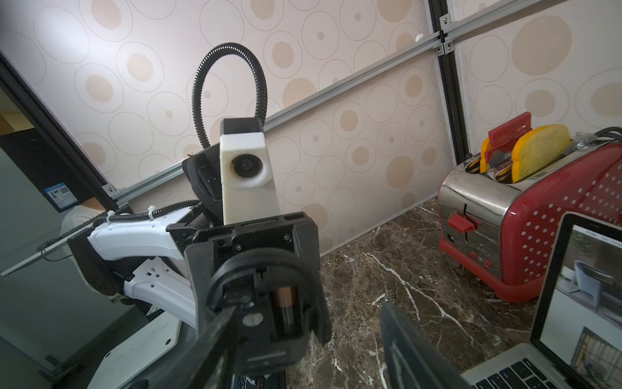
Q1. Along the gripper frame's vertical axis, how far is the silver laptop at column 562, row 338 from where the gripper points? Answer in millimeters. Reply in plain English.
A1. The TCP, moving up or down in the gripper frame to center on the silver laptop at column 562, row 338, needs to go 193 millimeters down.

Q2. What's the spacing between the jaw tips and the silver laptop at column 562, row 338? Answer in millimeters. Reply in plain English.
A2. The gap between the jaw tips and the silver laptop at column 562, row 338 is about 394 millimeters.

